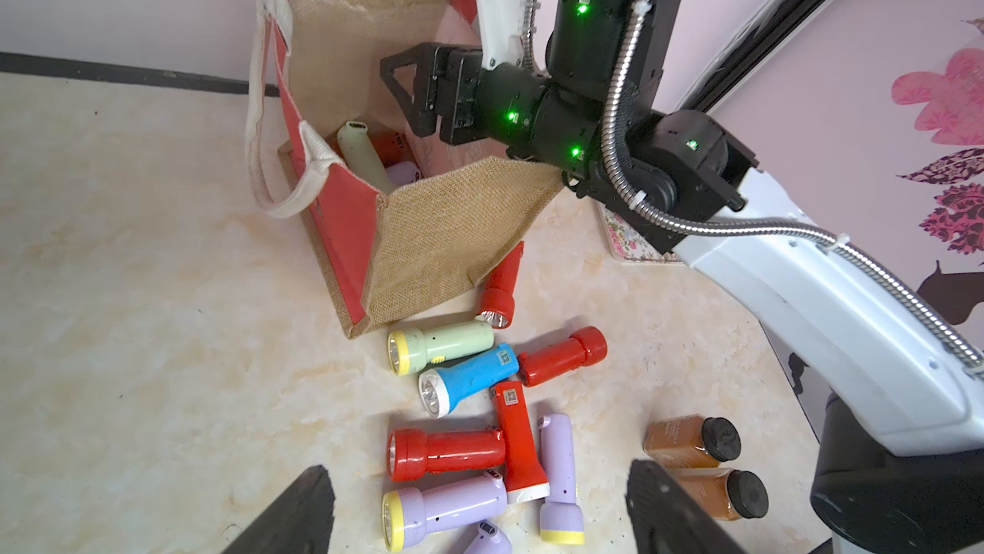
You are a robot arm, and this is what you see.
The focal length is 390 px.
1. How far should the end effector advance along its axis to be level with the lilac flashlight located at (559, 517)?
18.5 cm
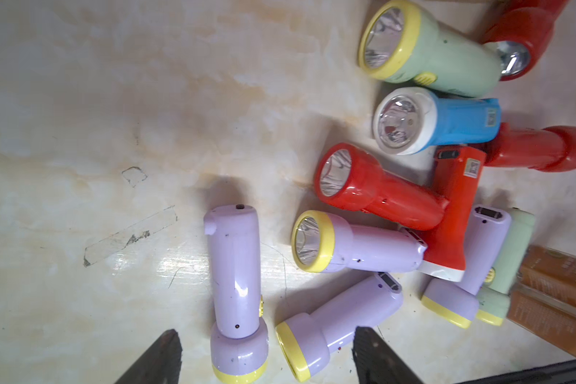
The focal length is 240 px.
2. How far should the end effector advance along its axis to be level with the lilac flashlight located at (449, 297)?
12.1 cm
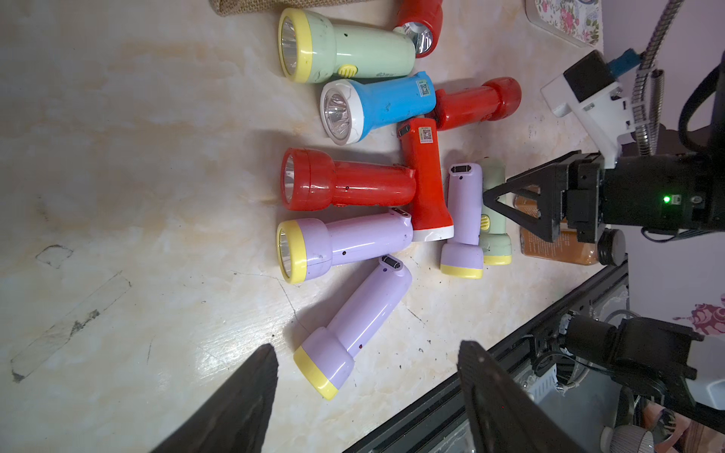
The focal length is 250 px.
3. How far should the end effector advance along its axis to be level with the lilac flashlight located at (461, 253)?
16.4 cm
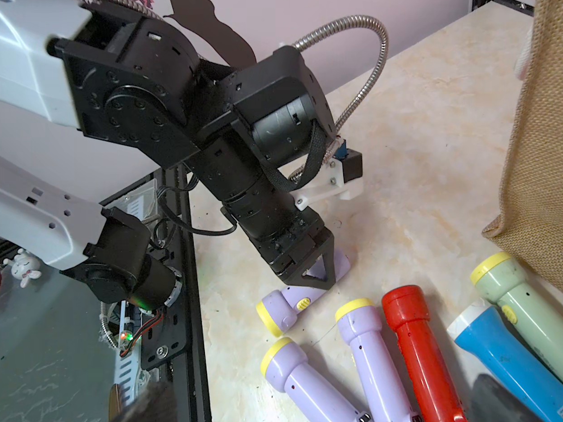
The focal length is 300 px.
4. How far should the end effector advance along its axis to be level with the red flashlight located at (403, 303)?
17.7 cm
